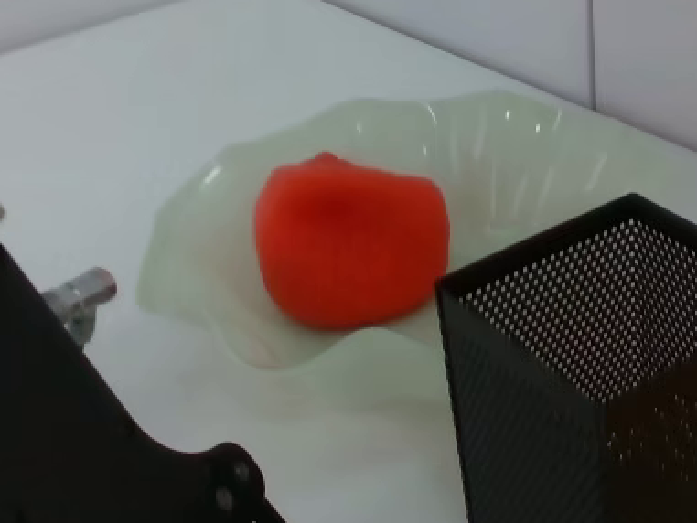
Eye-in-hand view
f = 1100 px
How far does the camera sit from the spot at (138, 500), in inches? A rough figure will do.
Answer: 8in
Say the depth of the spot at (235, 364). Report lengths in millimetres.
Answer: 474mm
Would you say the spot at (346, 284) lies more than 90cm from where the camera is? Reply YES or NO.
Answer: NO
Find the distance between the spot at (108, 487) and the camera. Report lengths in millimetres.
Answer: 203mm
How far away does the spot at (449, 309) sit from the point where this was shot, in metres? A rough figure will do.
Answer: 0.29m
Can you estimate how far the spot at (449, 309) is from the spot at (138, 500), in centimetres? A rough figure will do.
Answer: 11cm
